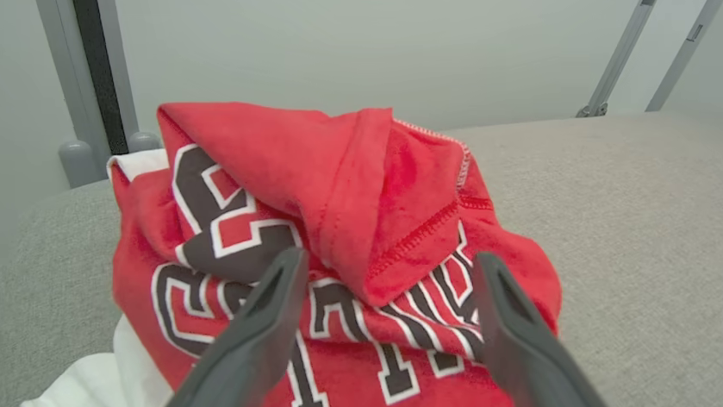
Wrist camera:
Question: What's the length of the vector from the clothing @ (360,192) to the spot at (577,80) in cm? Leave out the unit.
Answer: 105.8

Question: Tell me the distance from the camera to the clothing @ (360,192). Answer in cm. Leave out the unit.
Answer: 13.6

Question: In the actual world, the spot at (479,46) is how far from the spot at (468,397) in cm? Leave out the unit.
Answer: 77.6

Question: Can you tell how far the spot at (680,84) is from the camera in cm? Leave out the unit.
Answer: 86.4

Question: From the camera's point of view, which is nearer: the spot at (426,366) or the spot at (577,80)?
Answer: spot at (426,366)

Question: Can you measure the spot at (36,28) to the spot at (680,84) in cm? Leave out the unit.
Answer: 110.7

